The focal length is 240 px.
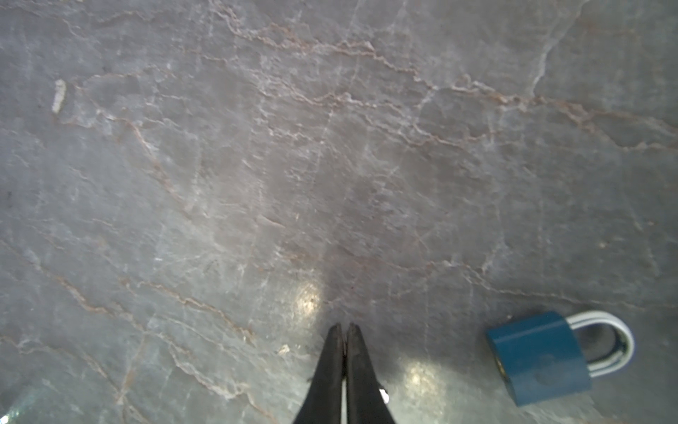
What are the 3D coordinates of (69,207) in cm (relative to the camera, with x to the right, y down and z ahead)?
(-14.0, 0.2, 12.2)

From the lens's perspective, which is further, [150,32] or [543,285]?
[150,32]

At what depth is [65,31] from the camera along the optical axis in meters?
0.116

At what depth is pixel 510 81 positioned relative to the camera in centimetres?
8.6

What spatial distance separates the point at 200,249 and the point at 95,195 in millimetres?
62

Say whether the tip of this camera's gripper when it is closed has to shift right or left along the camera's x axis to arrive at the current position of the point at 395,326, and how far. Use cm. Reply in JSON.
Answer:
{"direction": "right", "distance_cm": 2.3}

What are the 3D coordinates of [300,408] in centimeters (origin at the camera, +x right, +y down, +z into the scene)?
(-1.1, 4.7, 5.9)

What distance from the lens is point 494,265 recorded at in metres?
0.090

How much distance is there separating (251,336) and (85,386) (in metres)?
0.103

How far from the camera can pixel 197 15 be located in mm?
104

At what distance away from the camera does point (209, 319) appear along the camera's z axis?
0.112 m

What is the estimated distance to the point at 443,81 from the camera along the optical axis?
0.294 feet

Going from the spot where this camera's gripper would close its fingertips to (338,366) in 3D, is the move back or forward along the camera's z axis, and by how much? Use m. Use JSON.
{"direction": "back", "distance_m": 0.022}

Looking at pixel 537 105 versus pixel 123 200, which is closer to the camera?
pixel 537 105

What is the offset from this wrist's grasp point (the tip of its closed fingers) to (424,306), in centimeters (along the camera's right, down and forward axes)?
(3.4, -1.2, 0.1)

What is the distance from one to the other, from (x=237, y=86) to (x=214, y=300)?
0.299 feet

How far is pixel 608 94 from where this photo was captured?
0.081m

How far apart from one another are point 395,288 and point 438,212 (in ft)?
0.109

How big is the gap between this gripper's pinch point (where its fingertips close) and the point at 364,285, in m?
0.022

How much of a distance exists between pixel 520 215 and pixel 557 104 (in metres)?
0.038

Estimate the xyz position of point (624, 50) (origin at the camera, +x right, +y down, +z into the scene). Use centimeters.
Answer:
(9.5, -4.9, 8.0)

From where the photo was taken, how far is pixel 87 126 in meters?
0.117

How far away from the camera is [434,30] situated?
8.9 cm

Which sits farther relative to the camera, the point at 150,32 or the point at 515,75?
the point at 150,32
